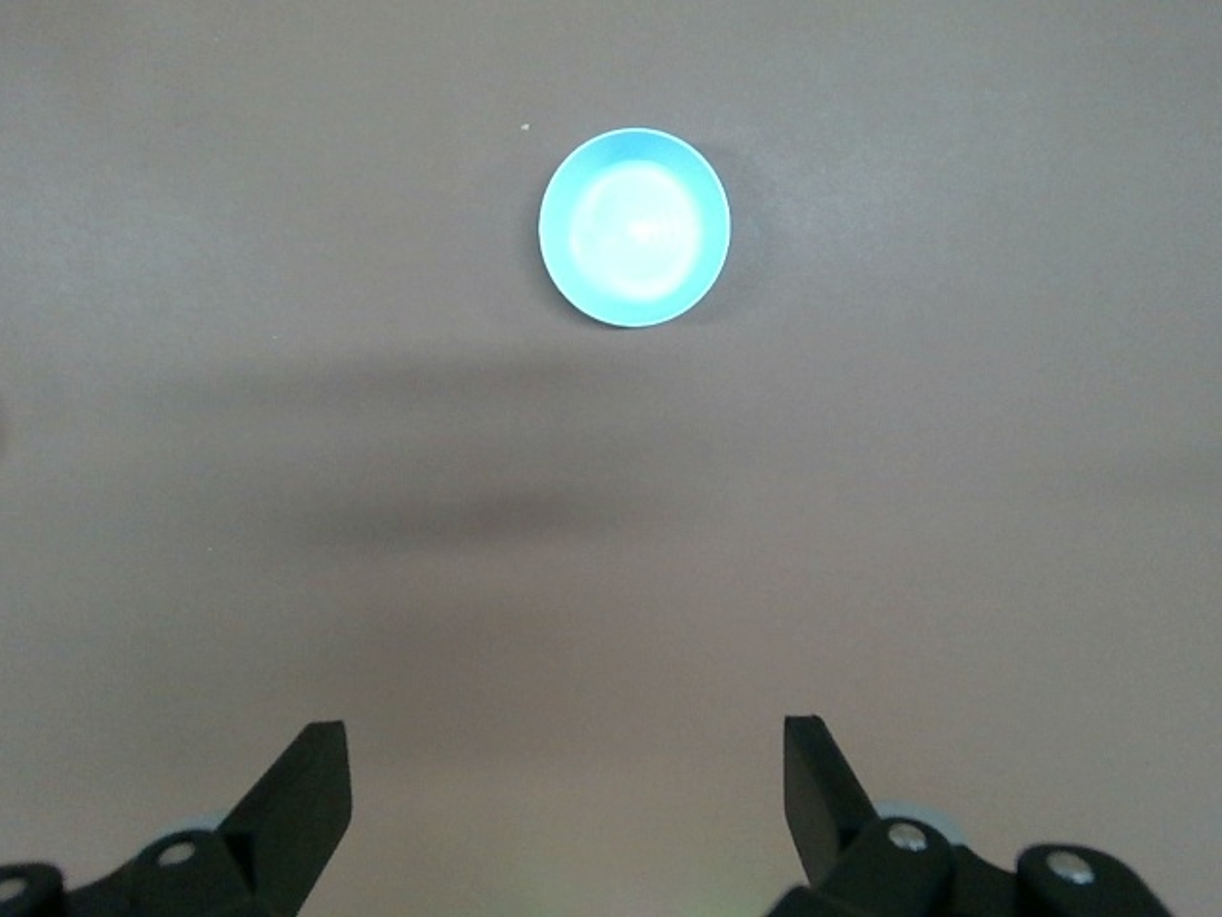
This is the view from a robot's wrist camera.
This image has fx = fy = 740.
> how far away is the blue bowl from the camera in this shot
The blue bowl sits 49.3 centimetres from the camera.
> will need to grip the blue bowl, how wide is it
The true width of the blue bowl is 12.6 centimetres.
